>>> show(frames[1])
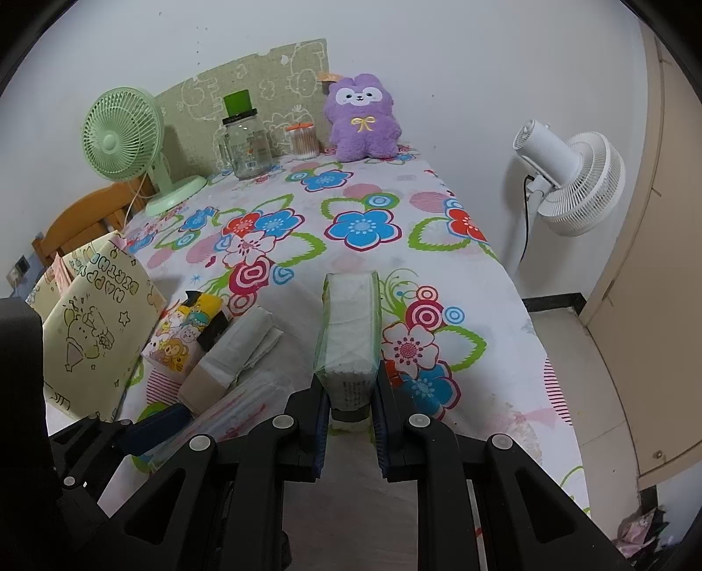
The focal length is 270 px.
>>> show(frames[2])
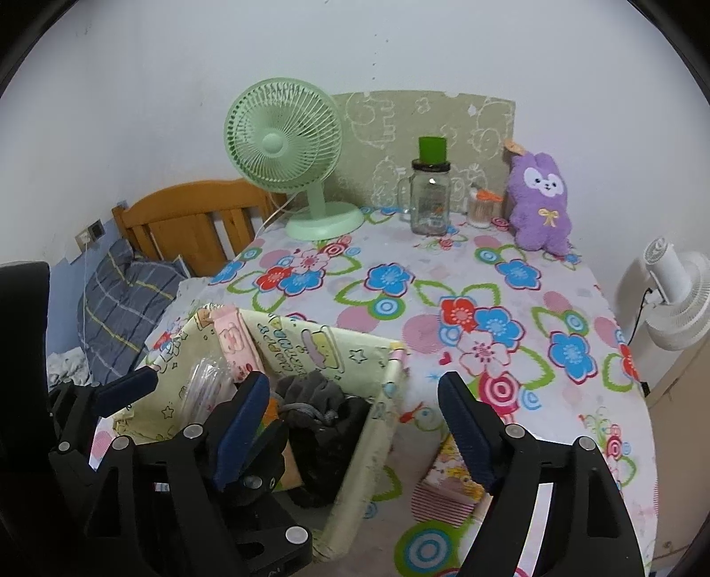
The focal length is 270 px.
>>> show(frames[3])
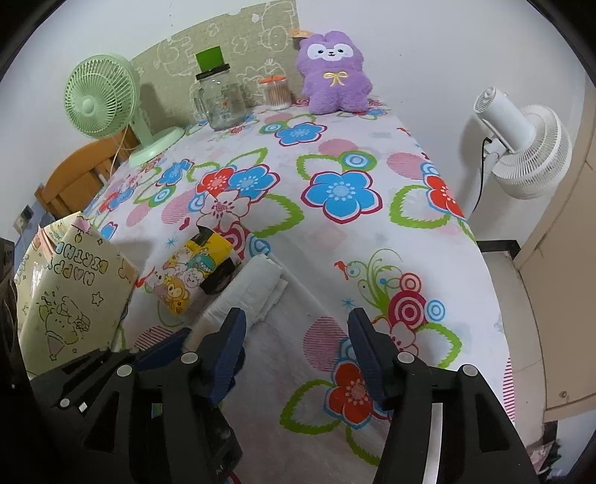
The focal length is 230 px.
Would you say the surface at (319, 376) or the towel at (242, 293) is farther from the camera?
the towel at (242, 293)

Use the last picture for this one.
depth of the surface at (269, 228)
0.212 meters

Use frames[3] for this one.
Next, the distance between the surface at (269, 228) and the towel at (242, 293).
0.079 meters

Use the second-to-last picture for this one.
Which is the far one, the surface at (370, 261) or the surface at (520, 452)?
the surface at (370, 261)

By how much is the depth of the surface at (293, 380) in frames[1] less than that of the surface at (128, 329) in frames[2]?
0.516 meters

